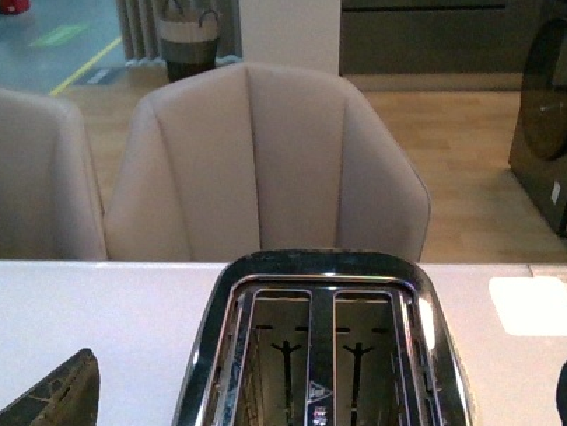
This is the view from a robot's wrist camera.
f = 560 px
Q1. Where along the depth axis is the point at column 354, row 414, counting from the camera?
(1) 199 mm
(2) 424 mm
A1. (2)

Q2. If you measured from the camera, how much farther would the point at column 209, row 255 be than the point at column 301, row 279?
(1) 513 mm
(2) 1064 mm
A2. (1)

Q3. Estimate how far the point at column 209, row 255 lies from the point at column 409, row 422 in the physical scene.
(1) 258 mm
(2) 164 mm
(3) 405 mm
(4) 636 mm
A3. (4)

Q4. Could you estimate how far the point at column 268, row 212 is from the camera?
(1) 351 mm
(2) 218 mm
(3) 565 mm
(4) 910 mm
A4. (4)

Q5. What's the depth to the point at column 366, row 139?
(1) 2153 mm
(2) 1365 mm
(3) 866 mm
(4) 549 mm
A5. (3)

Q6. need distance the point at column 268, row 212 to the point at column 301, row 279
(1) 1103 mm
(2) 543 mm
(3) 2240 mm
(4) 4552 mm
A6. (2)

